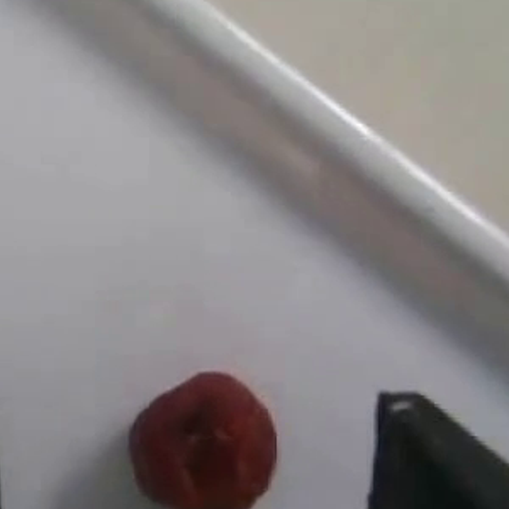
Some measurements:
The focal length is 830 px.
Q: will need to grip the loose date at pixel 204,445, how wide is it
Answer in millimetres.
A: Best guess: 24 millimetres.
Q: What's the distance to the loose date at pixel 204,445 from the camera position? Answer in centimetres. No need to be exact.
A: Roughly 14 centimetres.
